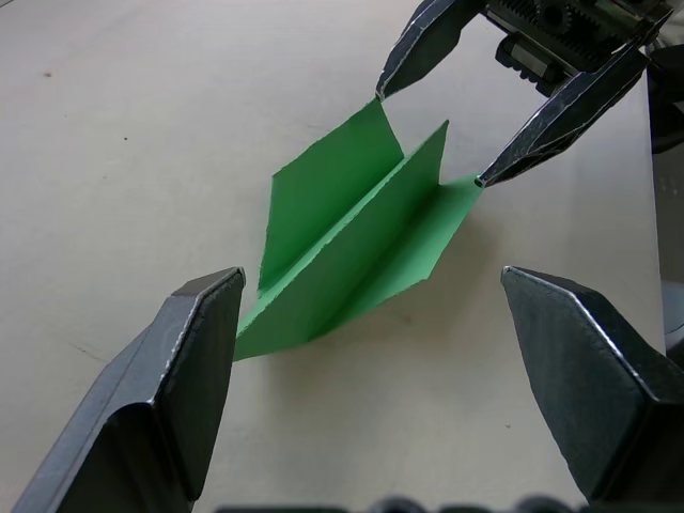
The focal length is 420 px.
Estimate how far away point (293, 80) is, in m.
0.26
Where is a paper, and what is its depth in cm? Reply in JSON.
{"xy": [364, 219], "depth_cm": 16.0}
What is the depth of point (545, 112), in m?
0.15
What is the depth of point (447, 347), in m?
0.17
